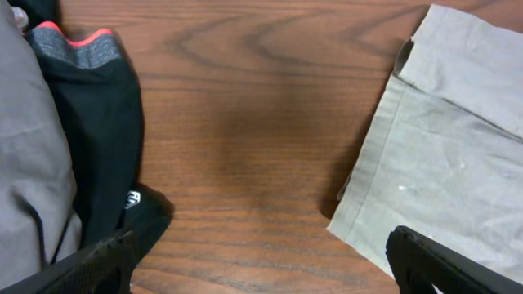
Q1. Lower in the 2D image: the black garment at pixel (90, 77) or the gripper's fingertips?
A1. the gripper's fingertips

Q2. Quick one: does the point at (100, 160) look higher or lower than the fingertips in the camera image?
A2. higher

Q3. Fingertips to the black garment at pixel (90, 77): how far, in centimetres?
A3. 25.6

